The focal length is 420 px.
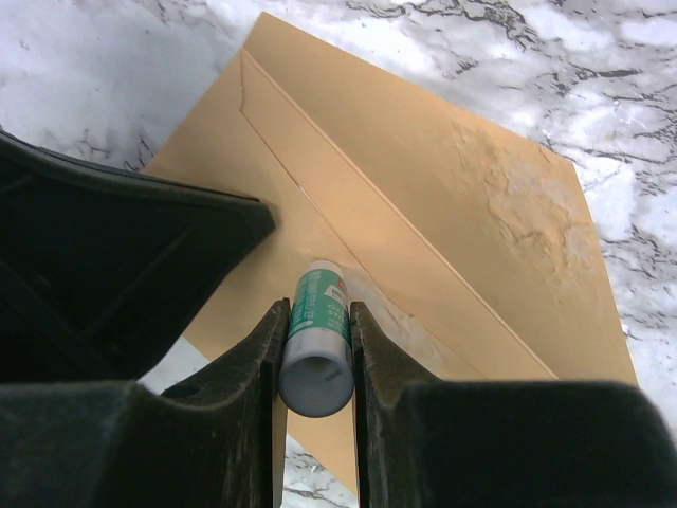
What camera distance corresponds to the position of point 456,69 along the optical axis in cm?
14.9

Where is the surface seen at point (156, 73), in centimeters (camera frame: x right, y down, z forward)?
(-7.3, -7.2, 16.2)

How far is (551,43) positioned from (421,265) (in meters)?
0.092

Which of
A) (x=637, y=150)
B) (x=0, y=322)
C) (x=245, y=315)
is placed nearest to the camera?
(x=0, y=322)

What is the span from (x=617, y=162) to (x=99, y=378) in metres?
0.186

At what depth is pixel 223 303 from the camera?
7.18 inches

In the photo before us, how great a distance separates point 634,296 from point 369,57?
13.9cm

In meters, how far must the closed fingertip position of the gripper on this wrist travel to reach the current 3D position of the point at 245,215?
0.046

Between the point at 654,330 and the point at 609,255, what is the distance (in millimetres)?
38

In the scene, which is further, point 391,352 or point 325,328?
point 325,328

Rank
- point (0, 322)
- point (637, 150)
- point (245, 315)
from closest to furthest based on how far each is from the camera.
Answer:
point (0, 322)
point (637, 150)
point (245, 315)

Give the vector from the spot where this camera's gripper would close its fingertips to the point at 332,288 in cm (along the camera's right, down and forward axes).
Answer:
(0.3, -0.9, -0.7)

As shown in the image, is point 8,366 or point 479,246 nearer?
point 8,366

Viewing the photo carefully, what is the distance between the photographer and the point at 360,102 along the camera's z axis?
0.154m

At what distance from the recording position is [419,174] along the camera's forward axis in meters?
0.154

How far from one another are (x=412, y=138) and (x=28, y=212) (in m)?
0.119

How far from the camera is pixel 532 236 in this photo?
0.145 metres

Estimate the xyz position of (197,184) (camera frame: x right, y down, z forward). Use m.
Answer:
(-0.060, -0.030, 0.171)

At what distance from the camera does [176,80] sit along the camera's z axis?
0.162 metres

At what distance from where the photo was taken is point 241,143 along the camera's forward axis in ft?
0.538

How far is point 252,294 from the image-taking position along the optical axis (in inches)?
7.07

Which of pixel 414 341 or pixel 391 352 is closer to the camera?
pixel 391 352

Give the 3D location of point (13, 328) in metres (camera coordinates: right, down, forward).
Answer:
(-0.075, 0.016, 0.094)

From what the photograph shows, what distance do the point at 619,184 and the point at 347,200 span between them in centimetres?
10.2

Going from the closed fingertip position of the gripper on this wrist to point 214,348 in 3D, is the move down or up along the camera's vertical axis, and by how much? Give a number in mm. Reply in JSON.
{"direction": "down", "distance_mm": 23}

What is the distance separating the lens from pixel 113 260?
0.115m

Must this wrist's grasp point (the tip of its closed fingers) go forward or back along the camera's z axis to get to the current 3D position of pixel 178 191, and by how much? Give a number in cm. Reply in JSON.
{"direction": "back", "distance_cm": 2.1}
